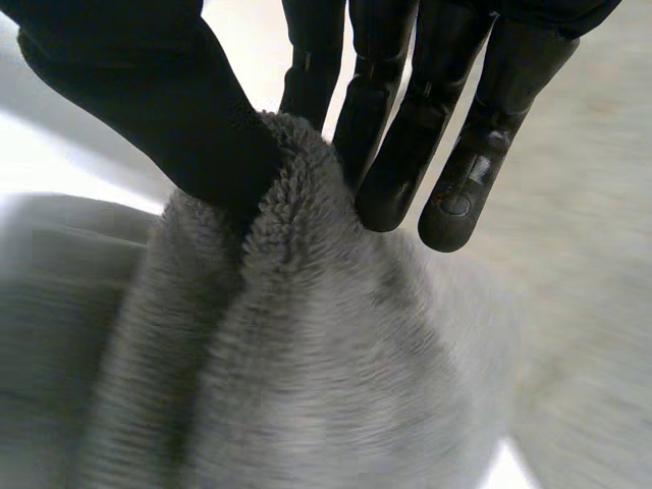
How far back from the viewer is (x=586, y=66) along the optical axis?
2.131 feet

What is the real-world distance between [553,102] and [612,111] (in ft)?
0.288

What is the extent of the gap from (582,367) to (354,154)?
22.22 inches

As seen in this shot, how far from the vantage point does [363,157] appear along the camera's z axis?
0.140 m

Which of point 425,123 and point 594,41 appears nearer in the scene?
point 425,123

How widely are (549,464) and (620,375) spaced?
0.492 feet

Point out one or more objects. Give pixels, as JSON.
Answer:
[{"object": "towel", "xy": [306, 357]}]

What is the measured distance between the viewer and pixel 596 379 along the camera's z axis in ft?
1.730

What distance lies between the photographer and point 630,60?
0.614m

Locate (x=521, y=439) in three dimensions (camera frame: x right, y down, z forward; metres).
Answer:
(0.278, 0.278, 0.557)

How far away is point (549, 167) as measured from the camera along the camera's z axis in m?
0.638

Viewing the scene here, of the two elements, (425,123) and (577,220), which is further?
(577,220)

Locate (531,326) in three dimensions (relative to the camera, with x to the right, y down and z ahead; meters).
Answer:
(0.309, 0.126, 0.589)

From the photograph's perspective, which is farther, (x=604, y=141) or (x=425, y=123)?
(x=604, y=141)

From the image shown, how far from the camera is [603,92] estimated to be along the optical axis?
2.042 ft

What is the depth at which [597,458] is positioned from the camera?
0.504m

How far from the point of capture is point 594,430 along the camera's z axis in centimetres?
51.4

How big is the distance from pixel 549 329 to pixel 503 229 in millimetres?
169
